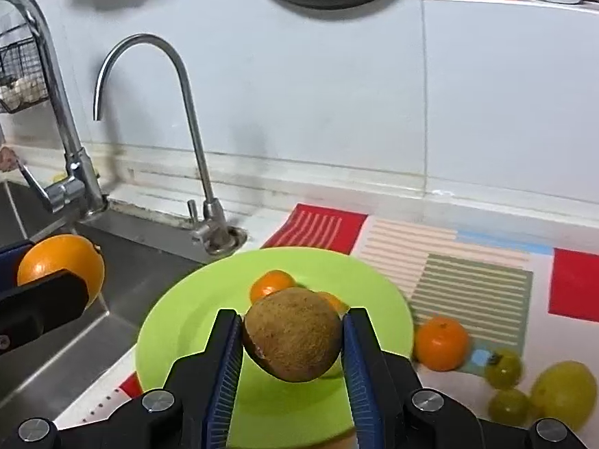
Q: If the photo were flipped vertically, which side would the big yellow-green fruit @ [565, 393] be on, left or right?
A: right
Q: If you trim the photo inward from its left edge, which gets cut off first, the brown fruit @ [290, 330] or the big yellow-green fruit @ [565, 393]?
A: the brown fruit
